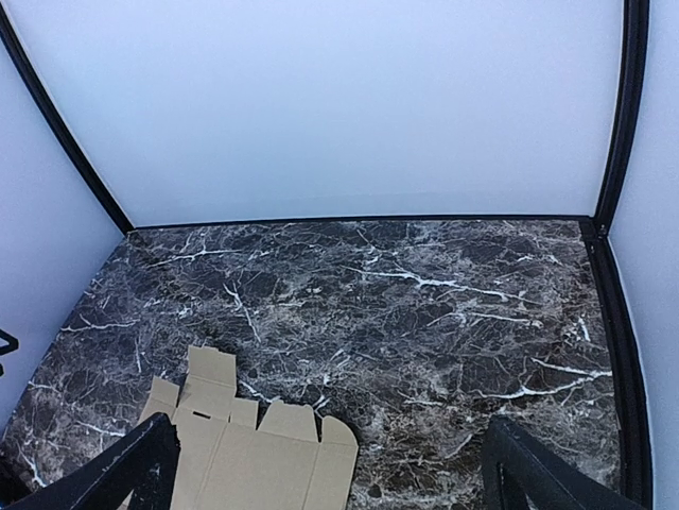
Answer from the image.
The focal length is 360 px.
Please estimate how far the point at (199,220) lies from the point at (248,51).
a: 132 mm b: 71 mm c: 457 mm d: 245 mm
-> c
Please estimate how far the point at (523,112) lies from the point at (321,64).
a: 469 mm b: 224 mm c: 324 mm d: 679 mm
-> c
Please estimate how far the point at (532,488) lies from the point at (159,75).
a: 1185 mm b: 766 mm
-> b
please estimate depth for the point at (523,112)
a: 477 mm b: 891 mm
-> a
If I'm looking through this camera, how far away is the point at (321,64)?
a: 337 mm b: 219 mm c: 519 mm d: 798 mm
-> c
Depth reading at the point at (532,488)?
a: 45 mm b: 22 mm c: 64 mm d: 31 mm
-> c
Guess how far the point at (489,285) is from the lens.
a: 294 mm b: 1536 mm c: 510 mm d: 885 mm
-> c
